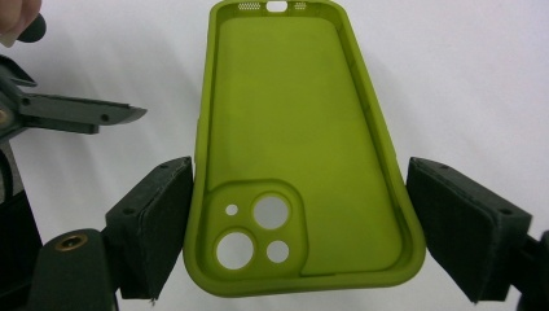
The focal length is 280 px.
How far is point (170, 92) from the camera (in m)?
0.220
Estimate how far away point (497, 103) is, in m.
0.210
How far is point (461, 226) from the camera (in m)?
0.069
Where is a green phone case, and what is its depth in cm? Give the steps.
Position in the image: (294, 149)
Endpoints: (196, 149), (392, 149)
Size in pixels = 392 − 196 = 196 px
Real size ≈ 6.6 cm
Depth = focal length × real size / size in pixels = 280 × 6.6 / 196 = 9.4 cm
